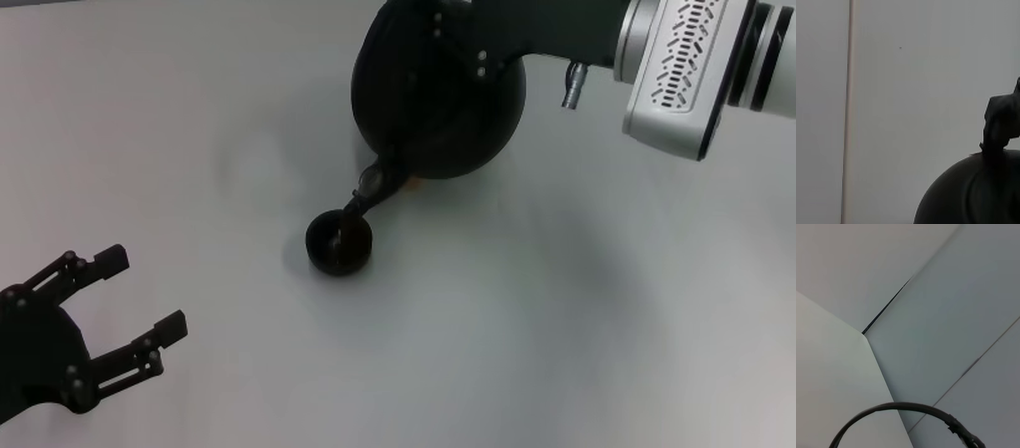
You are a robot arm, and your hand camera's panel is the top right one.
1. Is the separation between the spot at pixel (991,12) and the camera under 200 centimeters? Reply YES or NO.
YES
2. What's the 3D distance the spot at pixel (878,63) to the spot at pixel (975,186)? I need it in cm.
31.4 centimeters
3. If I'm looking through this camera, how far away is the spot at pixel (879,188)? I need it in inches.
26.9 inches
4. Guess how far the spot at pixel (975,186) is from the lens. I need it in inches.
14.5 inches
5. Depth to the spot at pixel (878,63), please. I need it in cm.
66.0 centimeters
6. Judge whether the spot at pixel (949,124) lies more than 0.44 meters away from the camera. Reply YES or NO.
YES
